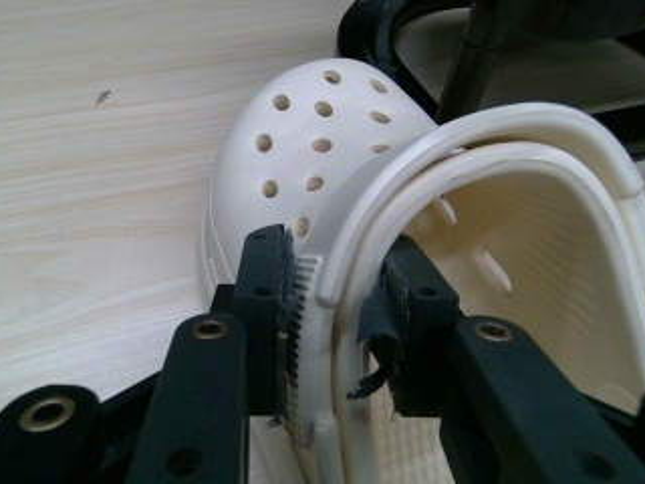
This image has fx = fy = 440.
Query: How far back from point <533, 422> is point <184, 287> along the optical axis?
Result: The depth offset of point <184, 287> relative to point <533, 422> is 13.2 cm.
Query: How far back from point <21, 376> is point <315, 55> along the optical axis?
Result: The depth offset of point <315, 55> relative to point <21, 376> is 15.9 cm.
Query: How far back from point <357, 400> is point <166, 188> along the optical axis?
Result: The depth offset of point <166, 188> relative to point <357, 400> is 13.9 cm.
Query: Along the viewing direction, how far away is point <168, 77>?
Result: From the viewpoint of this photo, point <168, 77> is 28.7 cm away.
Query: How much is the distance from point <315, 55> to point <533, 422>?
Result: distance from point <315, 55> to point <533, 422> is roughly 30.6 cm
Query: What's the length of the vector from point <21, 376> to point <168, 77>?
Result: Taking depth into account, point <21, 376> and point <168, 77> are 20.7 cm apart.
Query: Based on this photo, what's the distance between point <357, 400> and point <184, 287>?
Result: As the crow flies, point <357, 400> to point <184, 287> is 12.4 cm.
